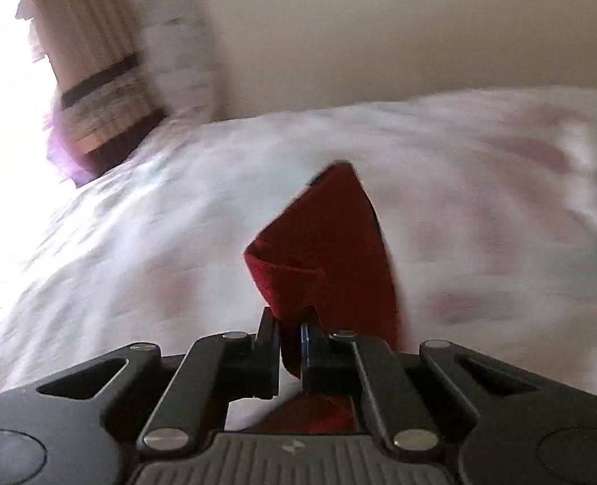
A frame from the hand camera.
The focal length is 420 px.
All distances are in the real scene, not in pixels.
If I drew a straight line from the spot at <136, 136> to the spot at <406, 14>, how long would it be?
50.7 inches
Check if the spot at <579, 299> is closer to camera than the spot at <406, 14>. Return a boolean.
true
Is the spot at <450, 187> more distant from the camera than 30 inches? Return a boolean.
false
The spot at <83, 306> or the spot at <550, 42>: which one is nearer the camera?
the spot at <83, 306>
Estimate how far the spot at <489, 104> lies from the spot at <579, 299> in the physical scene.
10.8 inches
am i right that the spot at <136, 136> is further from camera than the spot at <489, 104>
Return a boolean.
true
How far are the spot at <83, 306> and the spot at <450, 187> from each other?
18.3 inches
